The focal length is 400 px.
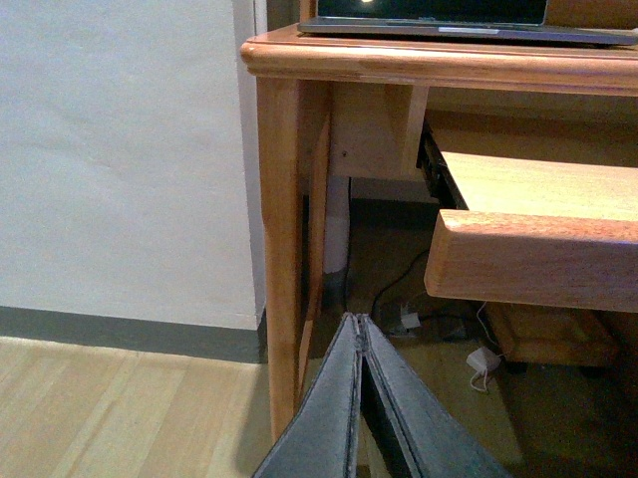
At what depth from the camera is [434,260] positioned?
0.711ft

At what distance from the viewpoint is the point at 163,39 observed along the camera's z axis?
58.6 cm

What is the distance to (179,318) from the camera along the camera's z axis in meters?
0.888

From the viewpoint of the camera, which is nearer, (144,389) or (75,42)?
(75,42)

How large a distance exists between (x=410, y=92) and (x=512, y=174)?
10.8 centimetres

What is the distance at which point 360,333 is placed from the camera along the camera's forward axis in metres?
0.089

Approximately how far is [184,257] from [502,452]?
2.406 feet

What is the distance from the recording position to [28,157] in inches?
27.82

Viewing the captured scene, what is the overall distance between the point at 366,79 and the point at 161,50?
42.6cm

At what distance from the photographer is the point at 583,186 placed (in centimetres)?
29.0

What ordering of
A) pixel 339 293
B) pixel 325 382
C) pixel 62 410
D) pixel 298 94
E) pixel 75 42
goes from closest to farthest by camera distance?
pixel 325 382 < pixel 298 94 < pixel 75 42 < pixel 62 410 < pixel 339 293

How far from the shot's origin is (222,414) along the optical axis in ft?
2.690

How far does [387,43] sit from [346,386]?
323mm

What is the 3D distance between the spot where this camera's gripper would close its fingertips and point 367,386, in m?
0.021

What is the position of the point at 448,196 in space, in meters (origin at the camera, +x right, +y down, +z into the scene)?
(0.090, -0.034, 0.277)

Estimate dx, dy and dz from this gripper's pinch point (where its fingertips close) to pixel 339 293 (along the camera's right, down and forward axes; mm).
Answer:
(48, 110, 976)

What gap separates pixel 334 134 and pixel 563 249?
26.43 inches

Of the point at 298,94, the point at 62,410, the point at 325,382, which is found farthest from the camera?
the point at 62,410

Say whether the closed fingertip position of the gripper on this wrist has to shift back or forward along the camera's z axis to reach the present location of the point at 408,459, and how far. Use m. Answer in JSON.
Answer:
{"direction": "back", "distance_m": 0.040}

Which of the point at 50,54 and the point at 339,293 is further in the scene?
the point at 339,293

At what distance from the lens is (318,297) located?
102.3 centimetres

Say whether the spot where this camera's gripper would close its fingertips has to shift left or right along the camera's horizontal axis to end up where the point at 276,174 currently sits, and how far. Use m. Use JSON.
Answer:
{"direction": "left", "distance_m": 0.048}

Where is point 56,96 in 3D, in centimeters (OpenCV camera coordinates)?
(-42.9, -24.3, 64.4)

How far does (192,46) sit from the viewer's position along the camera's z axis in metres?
0.588

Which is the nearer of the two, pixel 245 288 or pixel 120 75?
pixel 120 75

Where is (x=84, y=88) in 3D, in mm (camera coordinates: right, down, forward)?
(-376, -252, 633)
